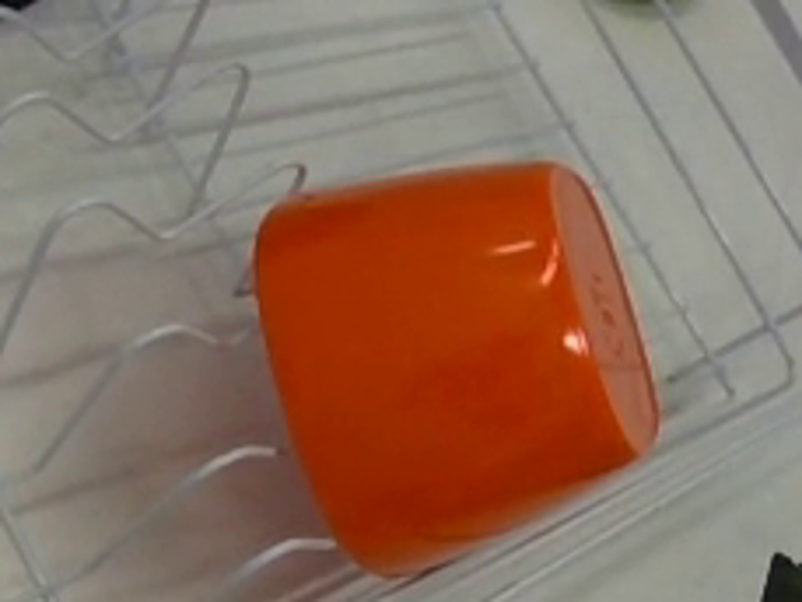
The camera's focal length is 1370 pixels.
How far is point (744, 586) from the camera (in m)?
0.546
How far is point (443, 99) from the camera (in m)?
0.559
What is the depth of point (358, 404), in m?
0.342
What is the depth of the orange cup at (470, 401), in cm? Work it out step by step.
True size ≈ 9.4 cm
Opposite edges: (410, 179), (505, 530)
Apparent size = √((505 − 410)² + (530 − 179)²) = 364 px
Distance = focal length × true size / apparent size = 1370 × 9.4 / 364 = 35.4 cm
